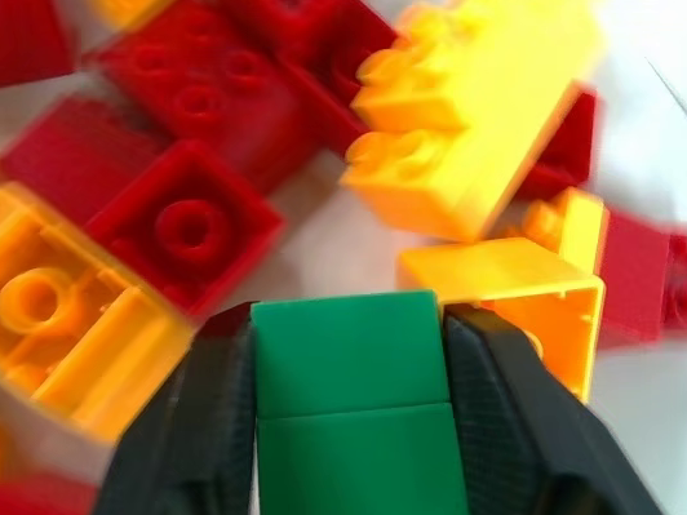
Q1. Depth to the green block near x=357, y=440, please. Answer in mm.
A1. about 80 mm

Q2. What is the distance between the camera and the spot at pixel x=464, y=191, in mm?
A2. about 101 mm

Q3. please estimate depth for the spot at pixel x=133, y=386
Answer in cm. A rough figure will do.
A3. about 9 cm

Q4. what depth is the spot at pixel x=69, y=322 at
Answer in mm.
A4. about 93 mm

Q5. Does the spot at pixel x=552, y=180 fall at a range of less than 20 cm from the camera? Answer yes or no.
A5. yes

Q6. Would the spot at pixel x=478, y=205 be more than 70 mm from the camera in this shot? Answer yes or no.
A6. yes

